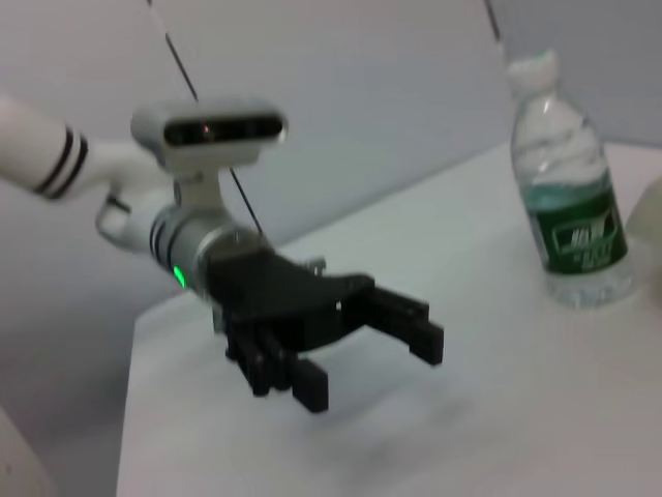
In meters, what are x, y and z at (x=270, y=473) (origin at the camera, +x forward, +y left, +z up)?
(0.407, 0.043, -0.145)

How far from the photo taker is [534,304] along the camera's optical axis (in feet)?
1.55

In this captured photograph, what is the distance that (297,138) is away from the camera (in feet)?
2.69

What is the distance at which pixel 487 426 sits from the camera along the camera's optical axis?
1.217ft

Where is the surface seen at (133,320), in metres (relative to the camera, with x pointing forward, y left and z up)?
(0.825, 0.267, -0.093)

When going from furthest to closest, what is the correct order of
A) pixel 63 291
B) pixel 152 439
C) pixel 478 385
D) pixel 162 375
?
1. pixel 63 291
2. pixel 162 375
3. pixel 152 439
4. pixel 478 385

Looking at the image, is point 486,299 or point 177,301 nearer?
point 486,299

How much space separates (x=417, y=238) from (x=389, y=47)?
284mm

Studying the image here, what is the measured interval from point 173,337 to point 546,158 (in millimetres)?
451

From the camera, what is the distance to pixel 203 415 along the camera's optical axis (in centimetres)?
50.8

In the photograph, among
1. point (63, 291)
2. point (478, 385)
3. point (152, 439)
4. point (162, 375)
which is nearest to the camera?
point (478, 385)

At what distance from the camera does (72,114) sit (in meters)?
0.74

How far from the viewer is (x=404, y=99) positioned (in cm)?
84.1

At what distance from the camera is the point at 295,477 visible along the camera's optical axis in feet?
1.29

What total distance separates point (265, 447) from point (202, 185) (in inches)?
7.34

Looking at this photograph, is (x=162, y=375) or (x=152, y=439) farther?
(x=162, y=375)

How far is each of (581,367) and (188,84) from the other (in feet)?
1.89

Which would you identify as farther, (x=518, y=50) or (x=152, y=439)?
(x=518, y=50)

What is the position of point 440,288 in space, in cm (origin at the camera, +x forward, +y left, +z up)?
(55.5, -9.1, -3.4)

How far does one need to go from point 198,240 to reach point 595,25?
19.61 inches

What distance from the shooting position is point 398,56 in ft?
2.70

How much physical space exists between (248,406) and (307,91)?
17.79 inches

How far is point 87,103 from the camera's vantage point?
74.1 cm
